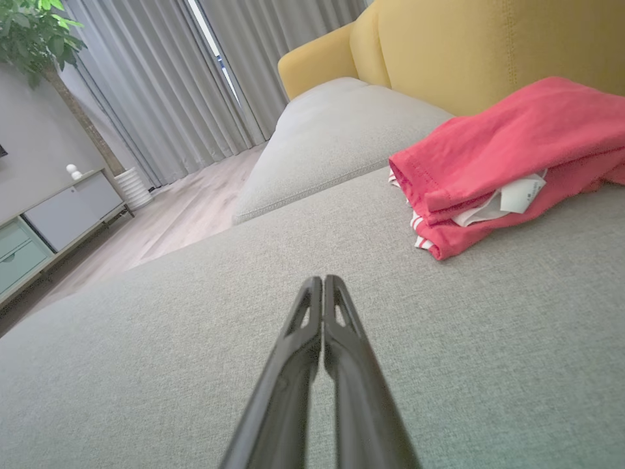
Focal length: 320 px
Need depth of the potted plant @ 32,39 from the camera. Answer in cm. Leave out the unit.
252.0

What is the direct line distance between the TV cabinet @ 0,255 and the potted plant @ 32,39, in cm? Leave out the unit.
180.6

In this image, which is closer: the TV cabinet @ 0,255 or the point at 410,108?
point at 410,108

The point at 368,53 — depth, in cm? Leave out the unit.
169.7

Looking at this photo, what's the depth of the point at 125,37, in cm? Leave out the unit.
328.7

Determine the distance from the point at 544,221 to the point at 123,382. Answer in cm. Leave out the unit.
35.9

